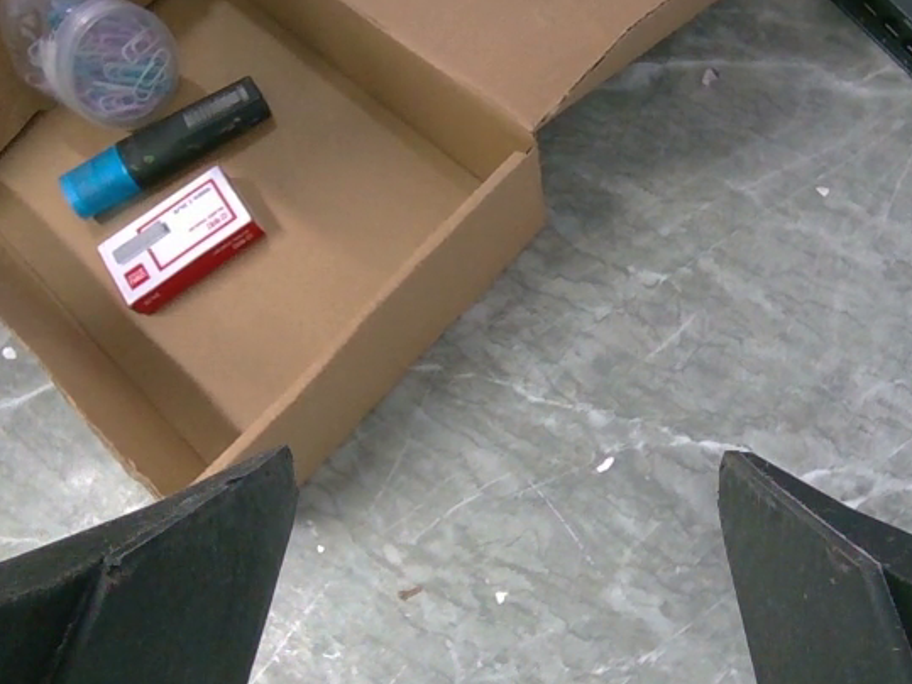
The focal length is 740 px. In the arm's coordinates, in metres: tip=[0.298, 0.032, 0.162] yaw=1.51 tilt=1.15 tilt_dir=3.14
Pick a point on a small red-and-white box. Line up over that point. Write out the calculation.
Small red-and-white box: at (195, 231)
Where the gripper would land: (569, 529)
Error right in the image ≈ -0.169 m
Error up in the image ≈ 0.133 m
Image right, in the arm's axes = (cos(yaw), sin(yaw)) = (cos(1.51), sin(1.51)) = (0.061, 0.998)
Image up, in the arm's axes = (-sin(yaw), cos(yaw)) = (-0.998, 0.061)
Move = error right × image right + error up × image up = -0.169 × (0.061, 0.998) + 0.133 × (-0.998, 0.061) = (-0.143, -0.161) m
Goal = tip + move = (0.298, 0.032) + (-0.143, -0.161) = (0.155, -0.129) m
Distance to move = √((-0.143)² + (-0.161)²) = 0.215 m
Lined up before moving (within 0.02 m)? 0.215 ≥ 0.02, so no
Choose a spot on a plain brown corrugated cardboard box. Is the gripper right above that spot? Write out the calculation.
Plain brown corrugated cardboard box: at (413, 70)
Where the gripper would land: (569, 529)
Error right in the image ≈ -0.060 m
Error up in the image ≈ 0.186 m
Image right, in the arm's axes = (cos(yaw), sin(yaw)) = (cos(1.51), sin(1.51)) = (0.061, 0.998)
Image up, in the arm's axes = (-sin(yaw), cos(yaw)) = (-0.998, 0.061)
Move = error right × image right + error up × image up = -0.060 × (0.061, 0.998) + 0.186 × (-0.998, 0.061) = (-0.189, -0.049) m
Goal = tip + move = (0.298, 0.032) + (-0.189, -0.049) = (0.109, -0.017) m
Distance to move = √((-0.189)² + (-0.049)²) = 0.195 m
Lined up (within 0.02 m)? 0.195 ≥ 0.02, so no
